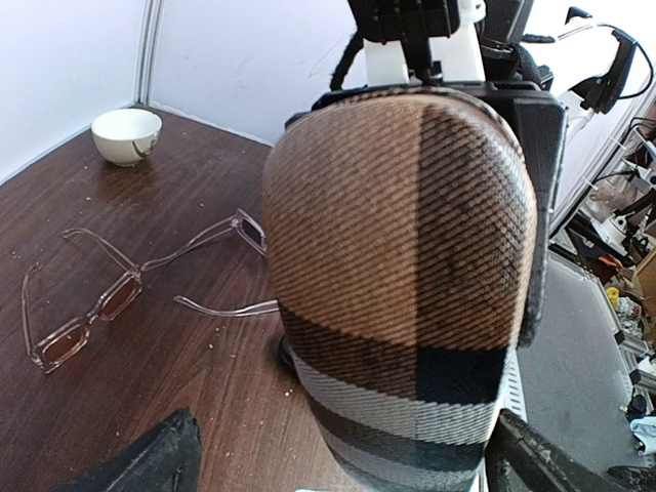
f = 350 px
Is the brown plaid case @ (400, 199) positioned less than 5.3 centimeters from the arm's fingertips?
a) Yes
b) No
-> b) No
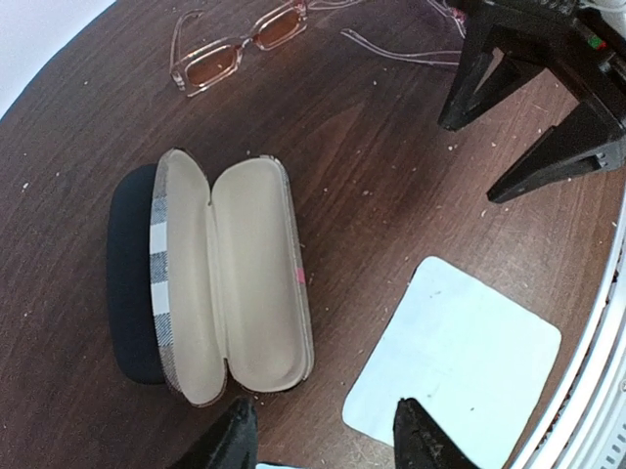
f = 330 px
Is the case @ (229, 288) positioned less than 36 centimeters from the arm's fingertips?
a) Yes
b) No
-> a) Yes
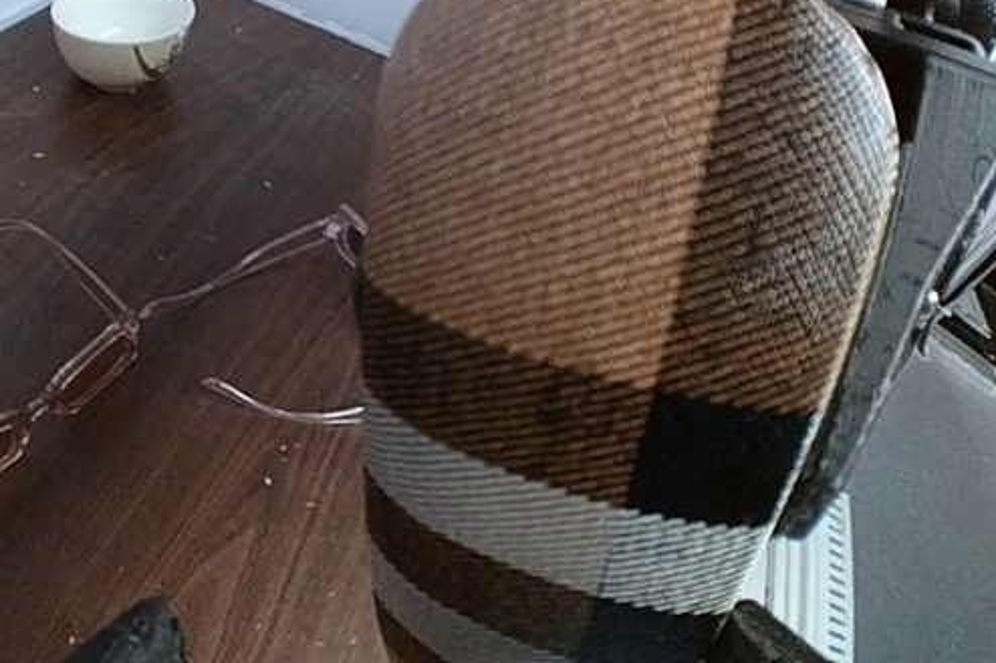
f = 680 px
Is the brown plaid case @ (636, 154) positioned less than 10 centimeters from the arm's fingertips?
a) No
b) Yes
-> b) Yes
